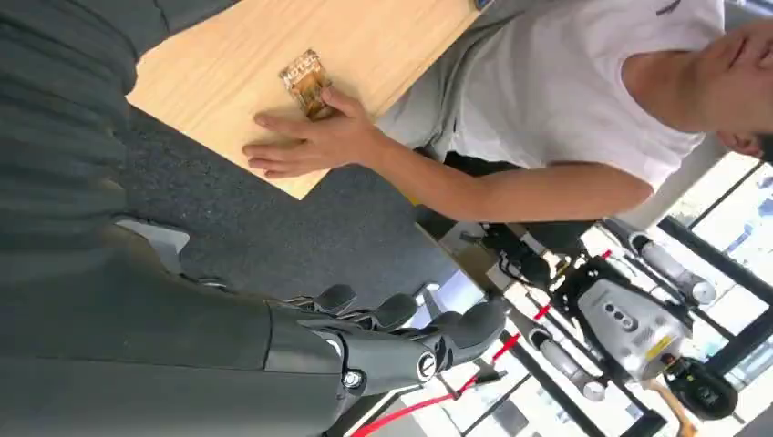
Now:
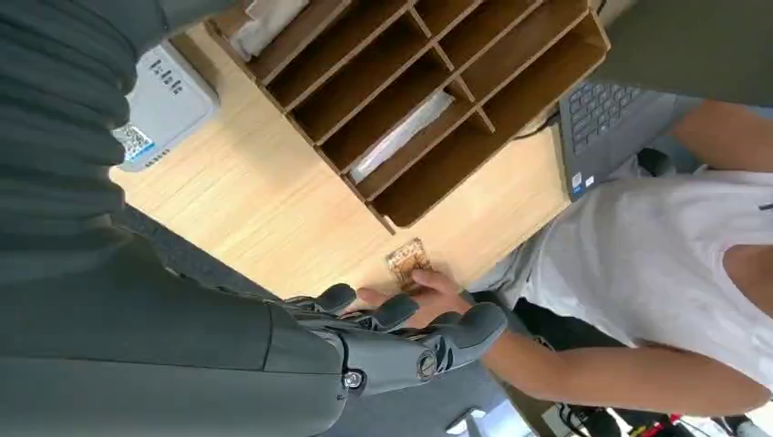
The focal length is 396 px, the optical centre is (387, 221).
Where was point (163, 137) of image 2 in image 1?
out of view
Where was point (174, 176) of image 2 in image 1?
out of view
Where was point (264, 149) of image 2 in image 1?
out of view
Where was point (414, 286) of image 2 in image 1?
[322, 111]
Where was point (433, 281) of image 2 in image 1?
[337, 100]
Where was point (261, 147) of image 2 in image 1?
out of view
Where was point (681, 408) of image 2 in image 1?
[584, 206]
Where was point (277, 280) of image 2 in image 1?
[155, 98]
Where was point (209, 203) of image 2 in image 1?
out of view
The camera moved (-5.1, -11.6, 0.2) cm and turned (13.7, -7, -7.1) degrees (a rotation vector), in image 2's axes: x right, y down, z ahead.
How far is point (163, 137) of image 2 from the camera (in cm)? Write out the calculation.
Match in image 1: out of view, so can't triangulate
Depth by eye ≈ 27.5 cm
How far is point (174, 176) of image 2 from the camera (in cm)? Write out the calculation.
Match in image 1: out of view, so can't triangulate
Depth by eye ≈ 32.4 cm
